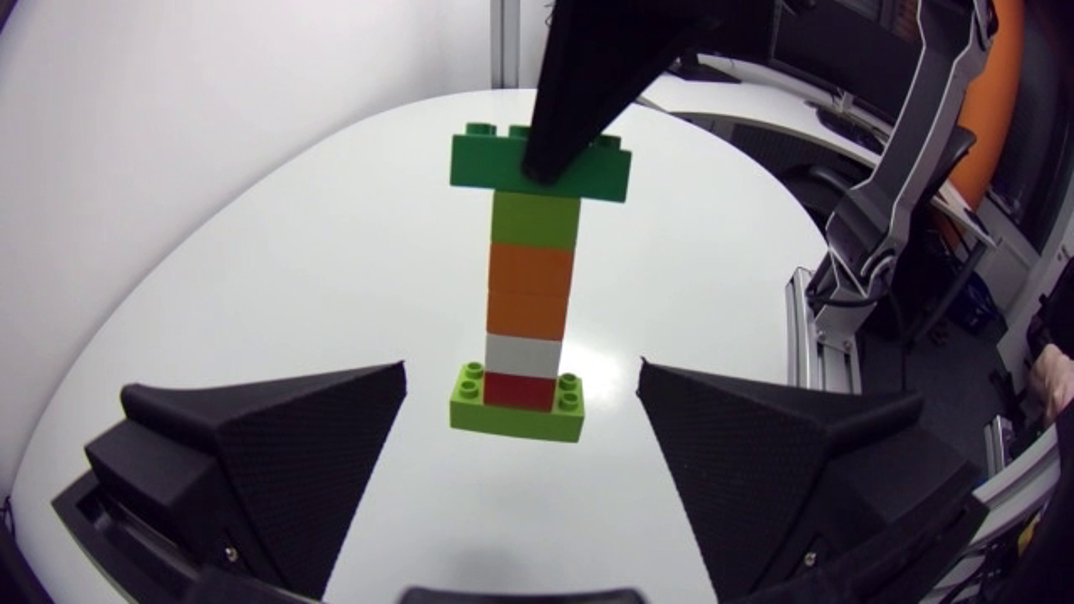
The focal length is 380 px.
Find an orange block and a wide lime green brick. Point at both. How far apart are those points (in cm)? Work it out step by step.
Orange block: at (527, 316), depth: about 14.5 cm
Wide lime green brick: at (479, 418), depth: about 16.5 cm
Offset across the image: about 5.4 cm
Depth offset = 16.5 - 14.5 = 2.0 cm
Distance = sqrt(offset across the image^2 + depth offset^2) = sqrt(5.4^2 + 2.0^2) = 5.8 cm
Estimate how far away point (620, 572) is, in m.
0.202
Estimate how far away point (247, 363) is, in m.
0.318
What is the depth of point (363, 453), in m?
0.076
